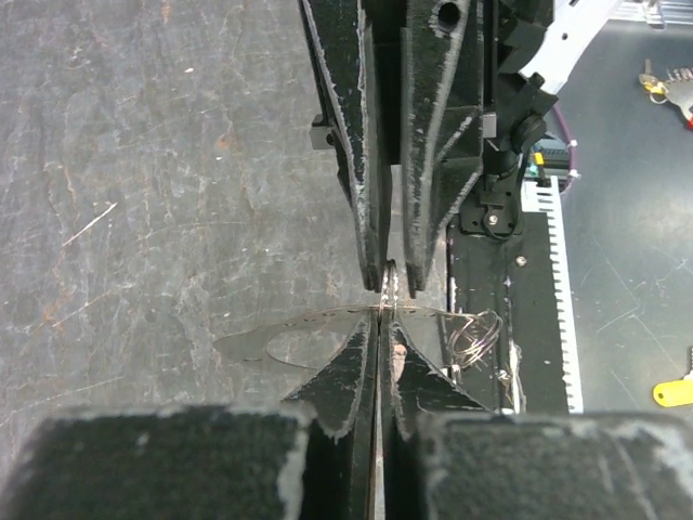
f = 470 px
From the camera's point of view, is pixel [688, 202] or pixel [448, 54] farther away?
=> pixel [688, 202]
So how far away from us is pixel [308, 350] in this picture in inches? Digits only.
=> 18.4
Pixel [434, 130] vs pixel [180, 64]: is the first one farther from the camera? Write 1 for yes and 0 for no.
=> 0
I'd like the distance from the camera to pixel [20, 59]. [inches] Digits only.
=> 24.6
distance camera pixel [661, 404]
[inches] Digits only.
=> 17.0
